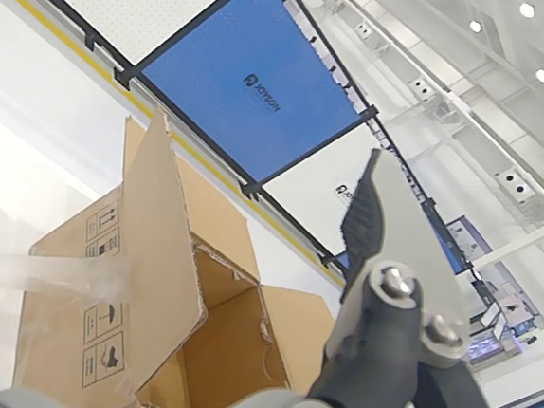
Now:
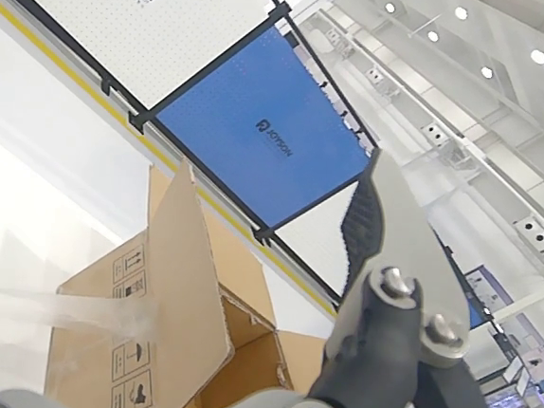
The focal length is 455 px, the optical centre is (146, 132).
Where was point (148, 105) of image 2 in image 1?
[133, 61]
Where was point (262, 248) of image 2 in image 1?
[249, 202]
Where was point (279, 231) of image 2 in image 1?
[266, 185]
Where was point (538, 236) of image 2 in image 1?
[519, 188]
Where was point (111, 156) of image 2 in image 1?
[96, 113]
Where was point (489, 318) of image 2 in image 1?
[469, 266]
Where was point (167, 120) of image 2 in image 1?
[153, 76]
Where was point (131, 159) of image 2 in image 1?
[113, 113]
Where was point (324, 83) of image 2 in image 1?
[314, 37]
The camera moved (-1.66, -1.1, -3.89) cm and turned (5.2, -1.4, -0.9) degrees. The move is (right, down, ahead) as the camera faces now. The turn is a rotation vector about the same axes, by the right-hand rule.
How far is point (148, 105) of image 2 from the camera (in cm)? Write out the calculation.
Same point in image 1: (133, 61)
Lens distortion: small
Corrected for the turn = (133, 61) rotated by (-5.2, 1.4, 0.9) degrees = (145, 103)
Parallax in x = 145 - 148 = -3 px, too small to triangulate
Estimated depth ≈ 287.4 cm
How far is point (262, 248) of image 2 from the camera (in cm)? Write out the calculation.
Same point in image 1: (249, 202)
Lens distortion: small
Corrected for the turn = (249, 202) rotated by (-5.2, 1.4, 0.9) degrees = (261, 247)
Parallax in x = 261 - 262 = -1 px, too small to triangulate
Estimated depth ≈ 343.9 cm
